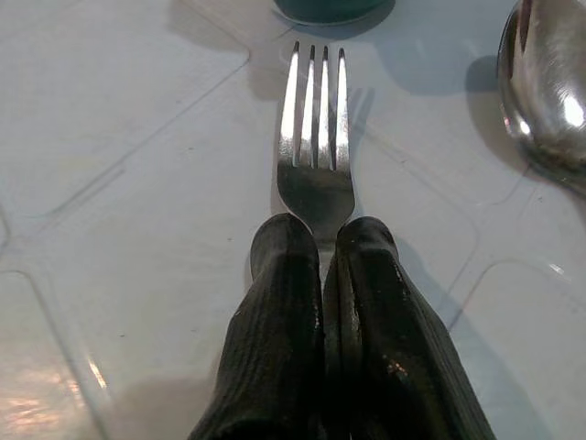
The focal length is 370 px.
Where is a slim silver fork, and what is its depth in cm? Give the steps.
Position in the image: (314, 178)
Endpoints: (277, 165), (348, 160)
Span in the image = sqrt((348 - 277)^2 + (165 - 160)^2) = 71 px
True span: about 2.4 cm
Depth = focal length * true span / span in the image = 370 * 2.4 / 71 = 12.5 cm
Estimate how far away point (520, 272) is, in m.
0.107
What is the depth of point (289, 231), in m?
0.094
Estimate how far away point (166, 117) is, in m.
0.133
